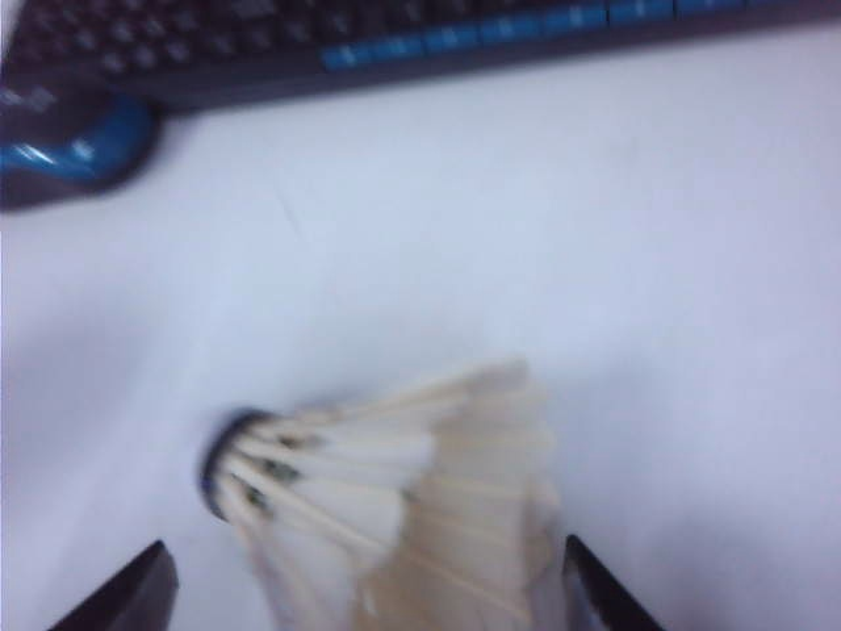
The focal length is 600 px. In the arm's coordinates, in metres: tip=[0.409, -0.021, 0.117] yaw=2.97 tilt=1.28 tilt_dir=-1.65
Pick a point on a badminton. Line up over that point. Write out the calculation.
Badminton: at (396, 505)
Where the gripper would land: (440, 614)
Error right in the picture ≈ -0.010 m
Error up in the picture ≈ 0.023 m
Picture right, in the arm's axes = (cos(yaw), sin(yaw)) = (cos(2.97), sin(2.97)) = (-0.985, 0.171)
Picture up, in the arm's axes = (-sin(yaw), cos(yaw)) = (-0.171, -0.985)
Move = error right × picture right + error up × picture up = -0.010 × (-0.985, 0.171) + 0.023 × (-0.171, -0.985) = (0.006, -0.024) m
Goal = tip + move = (0.409, -0.021) + (0.006, -0.024) = (0.415, -0.045) m
Length of the move = √(0.006² + (-0.024)²) = 0.025 m
Lined up already (within 0.02 m)? 0.025 ≥ 0.02, so no
